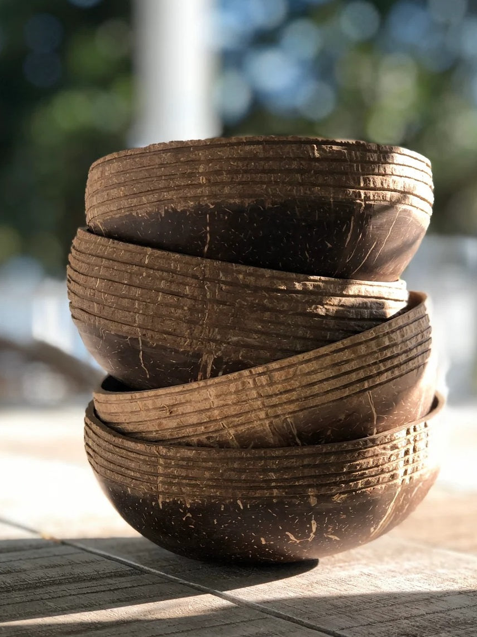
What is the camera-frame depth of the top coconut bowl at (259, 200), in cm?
30.9
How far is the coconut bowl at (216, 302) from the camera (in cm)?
30.8
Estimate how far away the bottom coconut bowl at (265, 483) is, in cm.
32.2
